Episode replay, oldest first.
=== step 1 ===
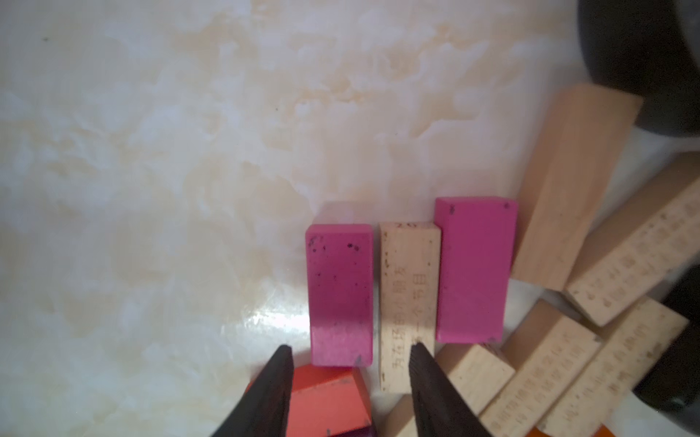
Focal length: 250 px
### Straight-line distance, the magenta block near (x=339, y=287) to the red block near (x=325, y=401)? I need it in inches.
2.3 inches

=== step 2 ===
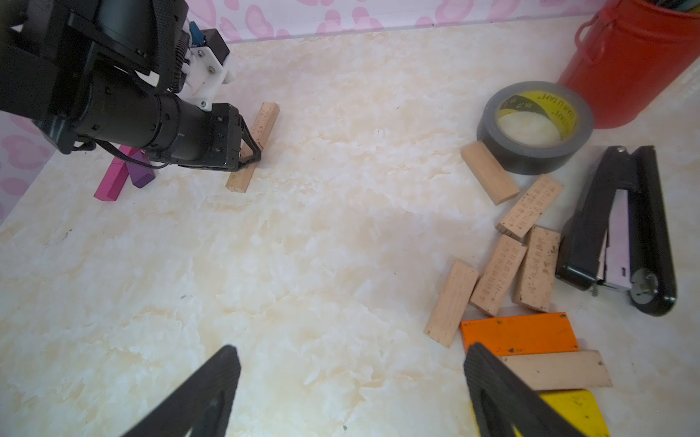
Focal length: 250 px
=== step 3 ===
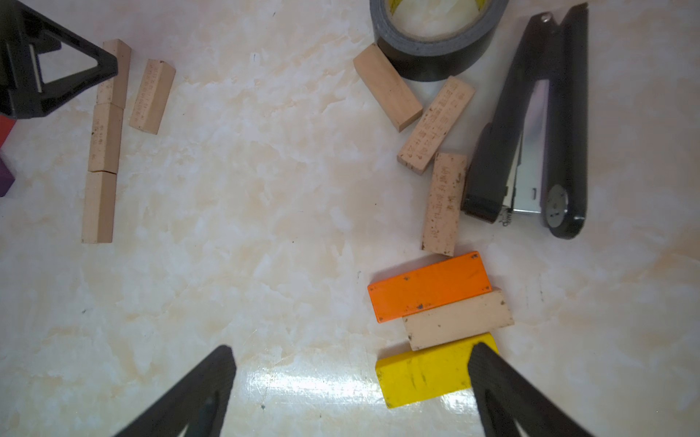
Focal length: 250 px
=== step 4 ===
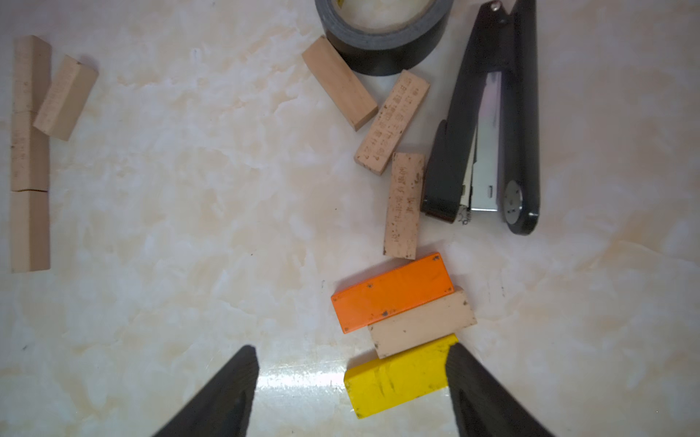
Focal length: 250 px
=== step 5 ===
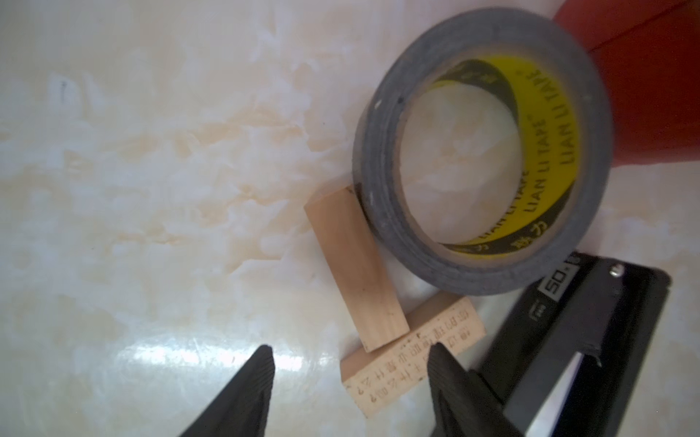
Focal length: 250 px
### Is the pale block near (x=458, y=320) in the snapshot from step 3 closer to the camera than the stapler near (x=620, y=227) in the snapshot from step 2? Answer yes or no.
yes

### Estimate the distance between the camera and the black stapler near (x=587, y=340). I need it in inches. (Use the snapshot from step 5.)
4.8 inches

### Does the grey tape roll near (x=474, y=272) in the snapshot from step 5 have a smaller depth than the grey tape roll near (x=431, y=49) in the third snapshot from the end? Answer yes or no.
yes

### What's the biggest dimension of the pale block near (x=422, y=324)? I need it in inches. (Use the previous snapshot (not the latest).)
3.0 inches

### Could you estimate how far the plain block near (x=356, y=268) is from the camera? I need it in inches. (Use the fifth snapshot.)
4.6 inches

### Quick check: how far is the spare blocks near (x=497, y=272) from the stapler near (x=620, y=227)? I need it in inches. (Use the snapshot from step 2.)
4.5 inches

